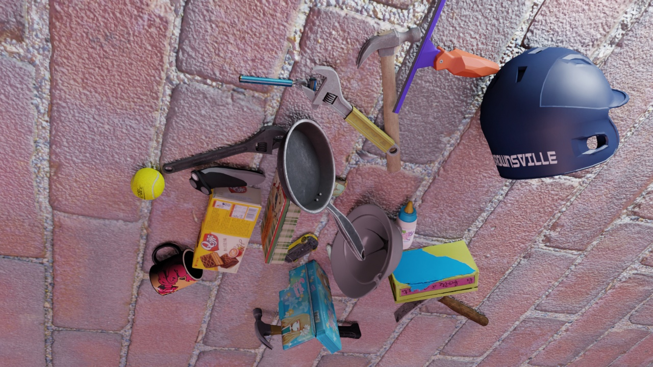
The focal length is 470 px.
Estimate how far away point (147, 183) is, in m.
0.929
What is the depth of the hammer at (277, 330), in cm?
136.1
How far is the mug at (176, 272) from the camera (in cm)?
112.9
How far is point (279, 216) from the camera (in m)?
1.012
